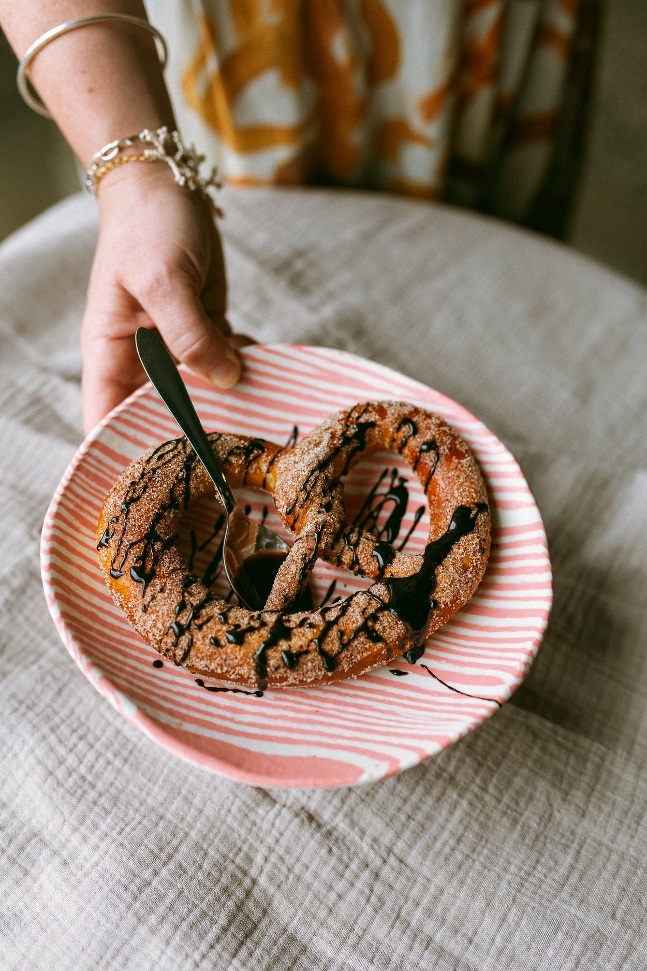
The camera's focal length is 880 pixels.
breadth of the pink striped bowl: 19.4 centimeters
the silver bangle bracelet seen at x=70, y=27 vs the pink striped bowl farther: The silver bangle bracelet
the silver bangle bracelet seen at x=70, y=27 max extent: 6.9 centimeters
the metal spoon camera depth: 37.6 centimeters
